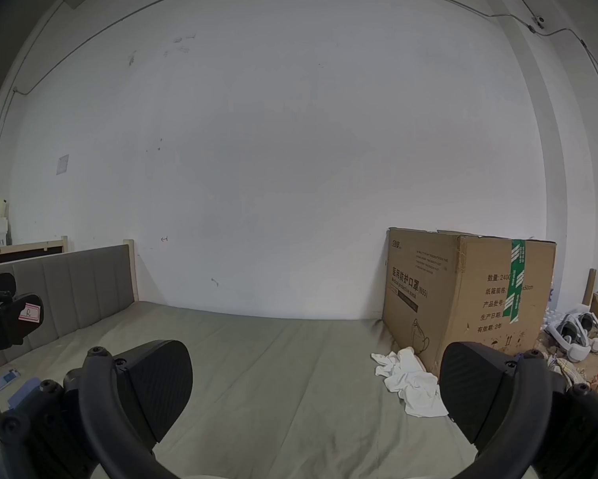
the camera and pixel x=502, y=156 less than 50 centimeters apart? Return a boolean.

false

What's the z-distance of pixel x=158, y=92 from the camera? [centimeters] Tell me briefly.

Along the camera's viewing axis, pixel x=158, y=92 is 112.3 centimeters out.

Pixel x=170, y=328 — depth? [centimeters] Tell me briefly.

From the lens, pixel x=170, y=328 is about 90.5 centimeters away.

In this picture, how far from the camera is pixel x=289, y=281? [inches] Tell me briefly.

The depth of pixel x=289, y=281 is 45.7 inches.

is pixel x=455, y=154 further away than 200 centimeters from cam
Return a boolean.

false

